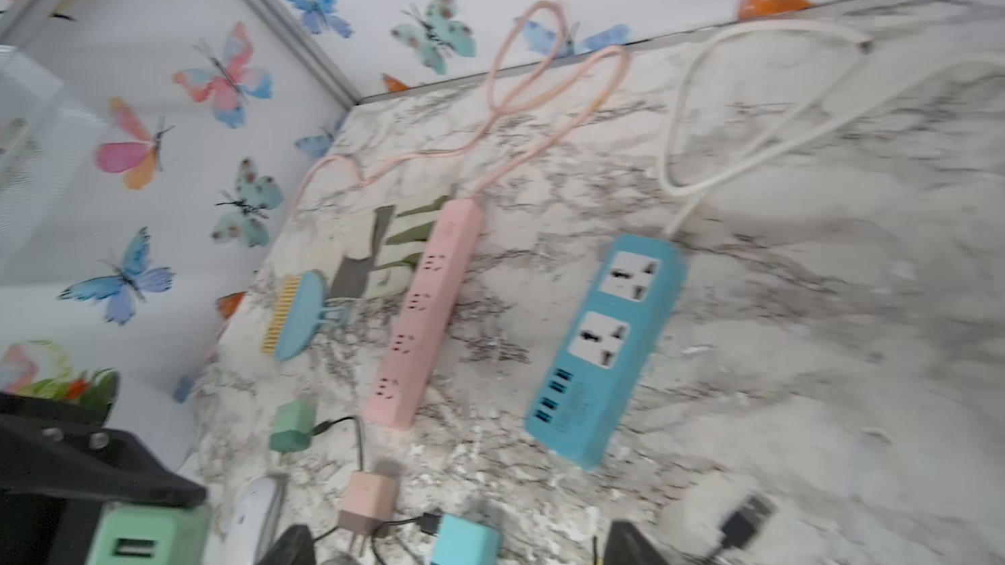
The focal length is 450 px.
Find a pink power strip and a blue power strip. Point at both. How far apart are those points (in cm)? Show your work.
Pink power strip: pixel (453, 238), depth ≈ 46.0 cm
Blue power strip: pixel (584, 393), depth ≈ 30.7 cm
Offset in the image plane ≈ 14.3 cm
Depth offset = 46.0 - 30.7 = 15.3 cm
Straight-line distance = sqrt(offset in the image plane^2 + depth offset^2) = sqrt(14.3^2 + 15.3^2) = 20.9 cm
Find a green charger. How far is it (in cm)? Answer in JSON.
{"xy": [147, 543], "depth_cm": 14.3}
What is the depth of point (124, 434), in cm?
19.7
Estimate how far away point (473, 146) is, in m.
0.56
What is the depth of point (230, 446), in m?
0.58
